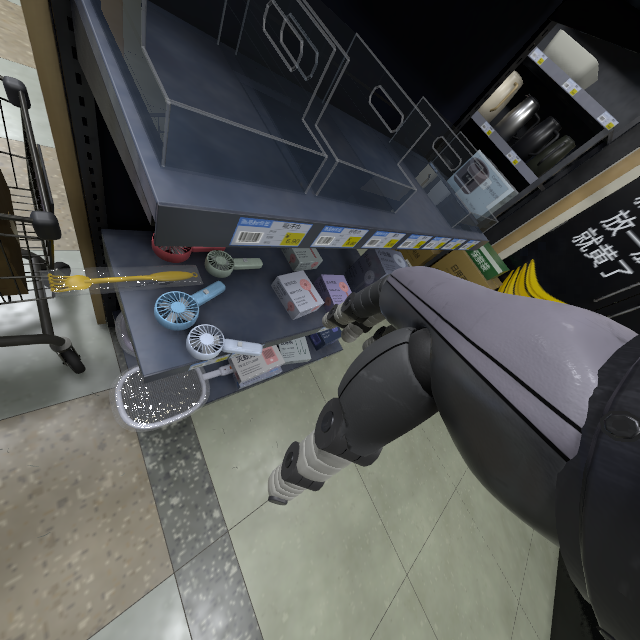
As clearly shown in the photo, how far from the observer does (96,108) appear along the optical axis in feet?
1.33

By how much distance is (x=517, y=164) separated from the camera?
154.2cm

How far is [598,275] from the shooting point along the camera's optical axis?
1648 millimetres

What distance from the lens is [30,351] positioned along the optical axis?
2.558 ft

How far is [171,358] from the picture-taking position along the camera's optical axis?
0.52 meters

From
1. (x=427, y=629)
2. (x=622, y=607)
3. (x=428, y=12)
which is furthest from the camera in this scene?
(x=427, y=629)

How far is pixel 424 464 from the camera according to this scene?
1430 mm

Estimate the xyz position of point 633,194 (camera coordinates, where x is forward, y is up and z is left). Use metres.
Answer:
(1.488, 0.757, -1.890)

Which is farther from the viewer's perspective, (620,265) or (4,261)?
(620,265)

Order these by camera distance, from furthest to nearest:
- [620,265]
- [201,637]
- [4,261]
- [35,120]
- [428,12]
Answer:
[620,265], [35,120], [201,637], [428,12], [4,261]

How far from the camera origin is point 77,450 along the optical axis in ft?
2.41

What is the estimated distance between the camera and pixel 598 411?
0.04m

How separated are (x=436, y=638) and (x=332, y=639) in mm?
526

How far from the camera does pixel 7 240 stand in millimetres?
461

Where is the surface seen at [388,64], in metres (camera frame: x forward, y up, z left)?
(0.550, 0.569, -0.153)

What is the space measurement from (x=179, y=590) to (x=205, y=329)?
782 mm

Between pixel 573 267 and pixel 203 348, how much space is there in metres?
2.39

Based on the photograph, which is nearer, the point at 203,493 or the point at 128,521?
the point at 128,521

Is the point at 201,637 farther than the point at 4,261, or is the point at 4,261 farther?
the point at 201,637

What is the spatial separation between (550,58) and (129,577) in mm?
2923

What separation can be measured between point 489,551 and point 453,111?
2108mm

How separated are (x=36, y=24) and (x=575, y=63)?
2.24 meters

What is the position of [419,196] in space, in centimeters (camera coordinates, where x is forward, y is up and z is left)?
(58.8, 29.4, -23.7)
